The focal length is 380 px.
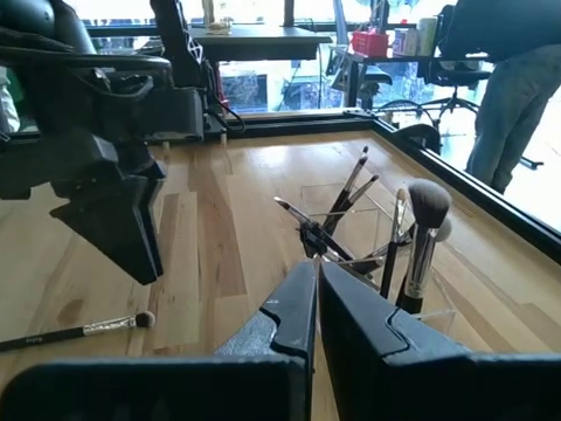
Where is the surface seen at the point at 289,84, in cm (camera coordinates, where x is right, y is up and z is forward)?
(7.9, 112.3, 339.7)

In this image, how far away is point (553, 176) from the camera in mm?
2722

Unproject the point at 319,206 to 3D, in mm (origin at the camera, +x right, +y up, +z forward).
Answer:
(52, 5, 503)

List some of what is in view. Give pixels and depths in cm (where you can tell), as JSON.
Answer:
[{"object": "tray", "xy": [371, 246]}, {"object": "loose brush", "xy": [62, 337], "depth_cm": 30.5}]

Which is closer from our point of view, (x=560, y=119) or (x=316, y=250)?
(x=316, y=250)

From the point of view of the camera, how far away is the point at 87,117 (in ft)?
0.823

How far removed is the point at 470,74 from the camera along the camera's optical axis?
338.7 cm

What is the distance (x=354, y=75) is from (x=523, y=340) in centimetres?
263.7

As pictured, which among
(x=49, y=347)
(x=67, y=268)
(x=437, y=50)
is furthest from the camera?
(x=437, y=50)

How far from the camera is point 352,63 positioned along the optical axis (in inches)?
103.61

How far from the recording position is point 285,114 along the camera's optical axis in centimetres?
84.2

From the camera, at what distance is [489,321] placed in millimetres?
320

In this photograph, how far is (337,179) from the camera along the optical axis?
1.901 ft

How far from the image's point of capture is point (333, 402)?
0.256 metres

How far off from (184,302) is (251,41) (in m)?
0.943

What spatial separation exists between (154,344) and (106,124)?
0.171 m

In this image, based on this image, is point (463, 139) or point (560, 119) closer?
point (463, 139)

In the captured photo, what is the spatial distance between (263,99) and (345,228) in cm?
322.7
